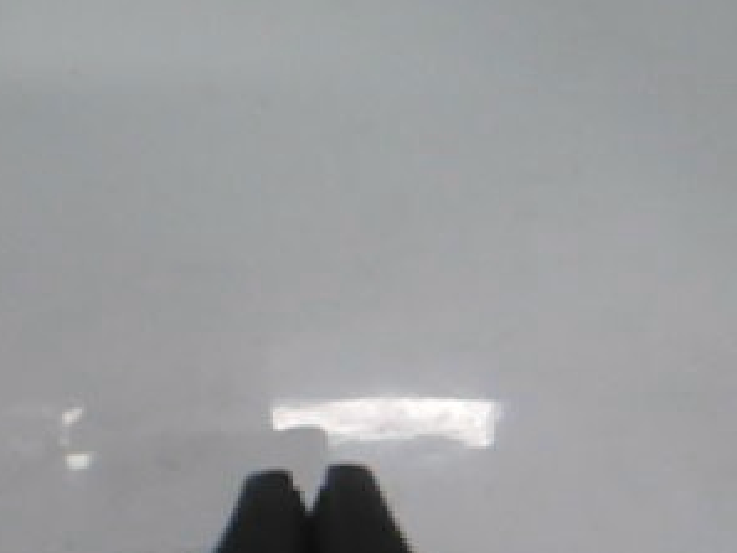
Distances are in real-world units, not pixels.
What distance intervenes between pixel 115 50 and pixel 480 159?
0.157 ft

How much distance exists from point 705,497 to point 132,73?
9.0cm

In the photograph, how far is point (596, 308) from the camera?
15.7 cm

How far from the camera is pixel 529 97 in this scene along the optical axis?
0.511 feet

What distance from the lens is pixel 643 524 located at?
15.6 cm

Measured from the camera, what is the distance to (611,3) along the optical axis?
0.157 meters

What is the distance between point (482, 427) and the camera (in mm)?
155

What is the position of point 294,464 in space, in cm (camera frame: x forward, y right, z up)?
(15.2, -0.9, -2.4)

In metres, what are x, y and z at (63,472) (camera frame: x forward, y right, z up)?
(0.145, -0.037, -0.023)

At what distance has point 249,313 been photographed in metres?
0.151

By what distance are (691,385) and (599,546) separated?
0.93 inches

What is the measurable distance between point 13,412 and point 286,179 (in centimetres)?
4.4

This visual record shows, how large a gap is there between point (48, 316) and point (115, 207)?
0.015 metres

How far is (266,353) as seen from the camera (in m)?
0.149

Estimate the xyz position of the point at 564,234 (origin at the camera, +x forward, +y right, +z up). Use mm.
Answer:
(156, 25, 5)

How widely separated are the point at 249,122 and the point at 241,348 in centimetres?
2.8

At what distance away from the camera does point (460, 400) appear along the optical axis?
154 mm

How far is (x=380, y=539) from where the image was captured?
0.098 metres
